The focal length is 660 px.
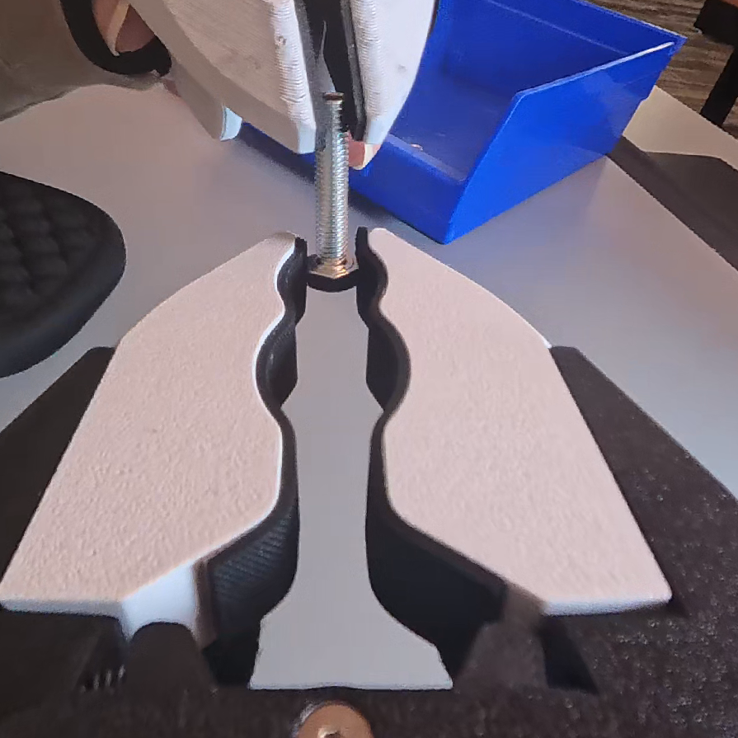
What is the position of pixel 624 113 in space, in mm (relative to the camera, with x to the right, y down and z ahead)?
(199, -204, 508)

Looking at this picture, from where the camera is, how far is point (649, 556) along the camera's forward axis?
7.2 cm

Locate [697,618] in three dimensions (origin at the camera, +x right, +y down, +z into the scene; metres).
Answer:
(0.030, 0.022, 0.068)

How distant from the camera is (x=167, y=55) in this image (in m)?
0.143

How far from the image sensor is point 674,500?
78mm

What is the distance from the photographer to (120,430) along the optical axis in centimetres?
8.2

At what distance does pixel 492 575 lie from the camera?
0.070 meters

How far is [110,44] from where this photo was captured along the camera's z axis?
0.492 ft

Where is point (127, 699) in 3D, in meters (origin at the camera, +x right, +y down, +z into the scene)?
(-0.019, 0.025, 0.055)

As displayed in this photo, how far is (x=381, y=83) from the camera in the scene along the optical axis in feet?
0.331

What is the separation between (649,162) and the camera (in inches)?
22.56

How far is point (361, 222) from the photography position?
15.56 inches
